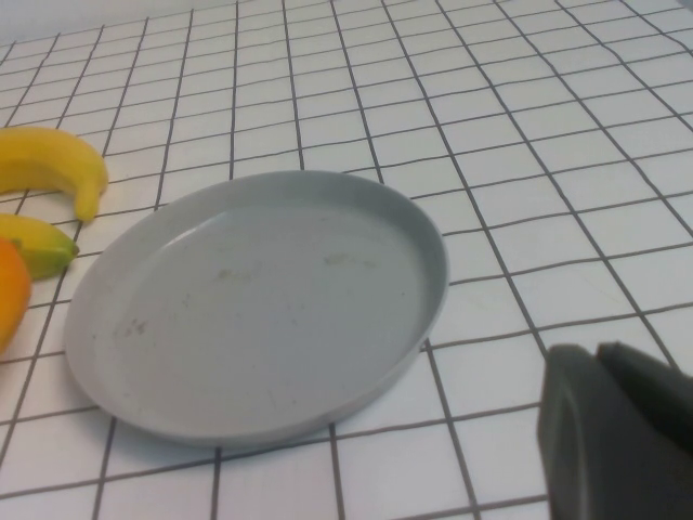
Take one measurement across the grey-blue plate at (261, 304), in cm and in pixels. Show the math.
True size ≈ 18.7 cm
Edge pixels: (77, 382), (440, 237)
Apparent size = √((440 - 77)² + (382 - 237)²) = 391 px
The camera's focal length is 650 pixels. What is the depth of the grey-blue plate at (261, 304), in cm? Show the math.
Distance from the camera = focal length × true size / apparent size = 650 × 18.7 / 391 = 31.1 cm
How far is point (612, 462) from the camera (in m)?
0.077
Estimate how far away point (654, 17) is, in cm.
52.7
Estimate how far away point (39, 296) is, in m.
0.374
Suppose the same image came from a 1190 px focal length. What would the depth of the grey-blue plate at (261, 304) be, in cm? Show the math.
Distance from the camera = focal length × true size / apparent size = 1190 × 18.7 / 391 = 56.9 cm
